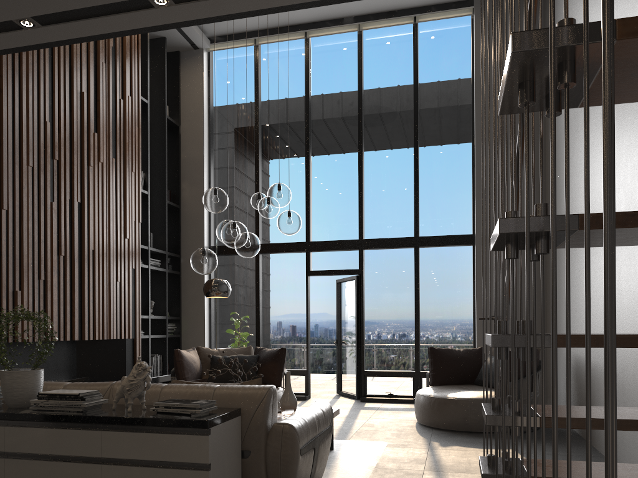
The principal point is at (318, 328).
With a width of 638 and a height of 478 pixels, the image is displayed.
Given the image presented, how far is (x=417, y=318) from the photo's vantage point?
326 inches

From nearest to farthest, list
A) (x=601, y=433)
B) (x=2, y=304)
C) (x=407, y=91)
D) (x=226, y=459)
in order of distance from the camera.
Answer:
(x=226, y=459)
(x=601, y=433)
(x=2, y=304)
(x=407, y=91)

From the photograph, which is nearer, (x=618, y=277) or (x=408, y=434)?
(x=618, y=277)

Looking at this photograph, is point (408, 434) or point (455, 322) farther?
point (455, 322)

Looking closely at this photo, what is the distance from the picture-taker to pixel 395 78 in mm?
8469

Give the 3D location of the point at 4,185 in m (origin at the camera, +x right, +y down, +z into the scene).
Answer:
(-3.04, -1.37, 5.27)

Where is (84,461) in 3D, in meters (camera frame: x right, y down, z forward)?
(-1.17, 0.67, 2.73)

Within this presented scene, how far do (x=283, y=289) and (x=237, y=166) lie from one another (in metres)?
2.22

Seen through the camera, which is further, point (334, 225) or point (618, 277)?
point (334, 225)

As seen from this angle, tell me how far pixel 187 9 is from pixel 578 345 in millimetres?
2398

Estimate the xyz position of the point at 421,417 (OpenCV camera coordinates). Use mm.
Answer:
(1171, 1032, 6229)

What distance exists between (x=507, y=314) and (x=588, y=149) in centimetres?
110

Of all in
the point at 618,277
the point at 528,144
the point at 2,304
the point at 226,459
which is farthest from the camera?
the point at 2,304

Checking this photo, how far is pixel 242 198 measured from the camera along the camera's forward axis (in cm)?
908

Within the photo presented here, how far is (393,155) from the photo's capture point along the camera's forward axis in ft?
27.8

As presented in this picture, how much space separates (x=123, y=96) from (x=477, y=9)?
5.19 metres

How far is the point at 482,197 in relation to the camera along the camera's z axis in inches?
89.7

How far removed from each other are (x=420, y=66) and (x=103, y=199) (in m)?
5.14

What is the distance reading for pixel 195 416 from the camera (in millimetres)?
2662

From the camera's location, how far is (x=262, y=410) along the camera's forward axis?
2.91m

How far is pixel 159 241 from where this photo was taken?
8.61 meters

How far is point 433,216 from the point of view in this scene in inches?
328

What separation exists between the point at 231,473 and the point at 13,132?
4.57 meters
